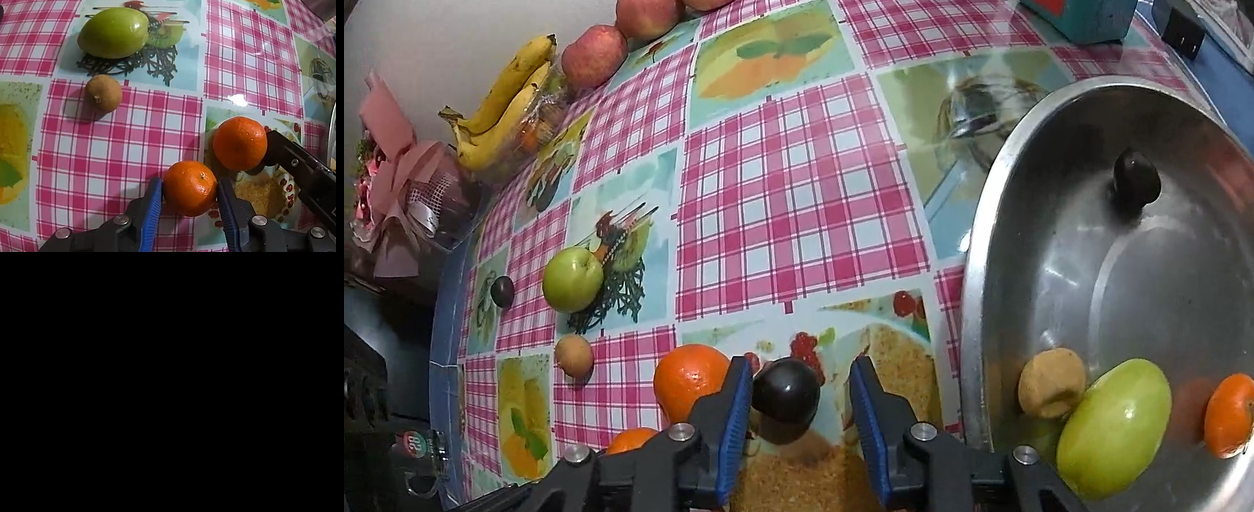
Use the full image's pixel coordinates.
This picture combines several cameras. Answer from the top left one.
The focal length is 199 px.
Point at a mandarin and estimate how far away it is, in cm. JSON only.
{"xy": [190, 188], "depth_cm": 10.9}
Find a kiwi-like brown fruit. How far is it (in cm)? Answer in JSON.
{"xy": [104, 92], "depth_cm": 11.3}
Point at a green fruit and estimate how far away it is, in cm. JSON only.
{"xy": [114, 32], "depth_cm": 11.2}
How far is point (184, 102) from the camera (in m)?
0.152
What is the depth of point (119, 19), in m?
0.111
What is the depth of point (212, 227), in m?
0.145
